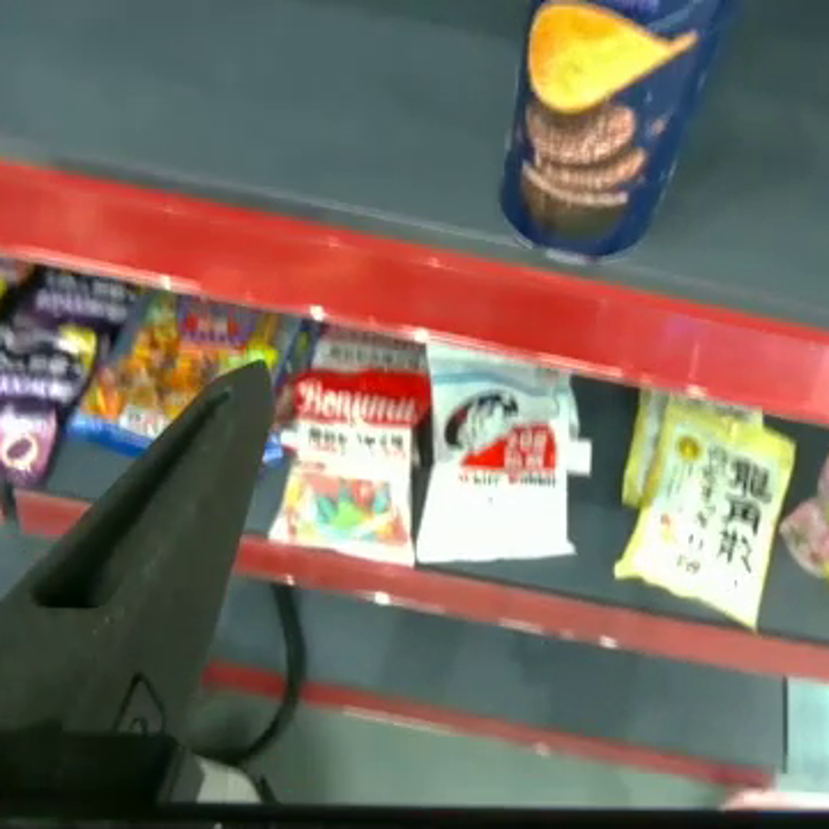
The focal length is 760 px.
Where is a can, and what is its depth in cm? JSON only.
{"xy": [620, 54], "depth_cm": 22.5}
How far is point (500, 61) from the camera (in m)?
0.38
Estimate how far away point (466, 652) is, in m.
1.02
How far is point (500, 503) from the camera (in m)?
0.68
